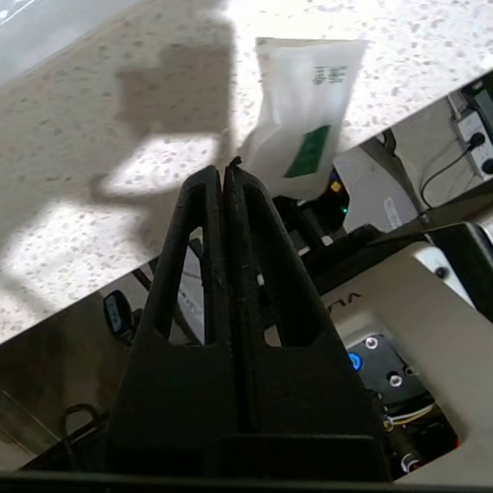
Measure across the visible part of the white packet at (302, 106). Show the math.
Physical size ≈ 8.3 cm
Edge pixels: (289, 196), (312, 41)
Apparent size = √((312 - 289)² + (196 - 41)²) = 157 px
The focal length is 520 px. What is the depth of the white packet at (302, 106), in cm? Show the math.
Depth = focal length · physical size / apparent size = 520 · 8.3 / 157 = 27.5 cm
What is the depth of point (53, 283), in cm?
31.8
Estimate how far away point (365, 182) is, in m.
1.079
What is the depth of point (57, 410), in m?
0.910
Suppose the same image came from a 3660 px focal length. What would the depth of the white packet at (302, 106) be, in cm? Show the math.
Depth = focal length · physical size / apparent size = 3660 · 8.3 / 157 = 193.5 cm
